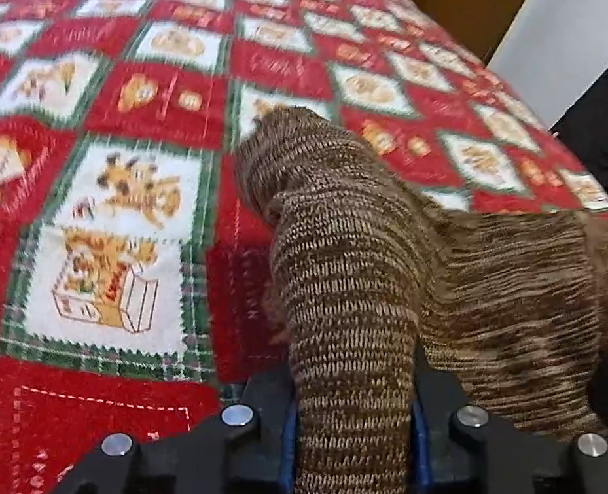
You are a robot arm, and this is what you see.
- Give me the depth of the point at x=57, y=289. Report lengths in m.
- 0.151 metres
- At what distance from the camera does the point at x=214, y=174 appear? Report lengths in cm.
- 23.1 centimetres
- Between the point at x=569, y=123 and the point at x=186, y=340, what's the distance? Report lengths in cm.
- 199.6 centimetres
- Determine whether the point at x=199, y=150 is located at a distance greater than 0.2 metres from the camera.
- Yes
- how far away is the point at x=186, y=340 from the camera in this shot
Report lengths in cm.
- 15.9 centimetres
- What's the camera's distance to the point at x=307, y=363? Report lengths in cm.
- 9.0 centimetres
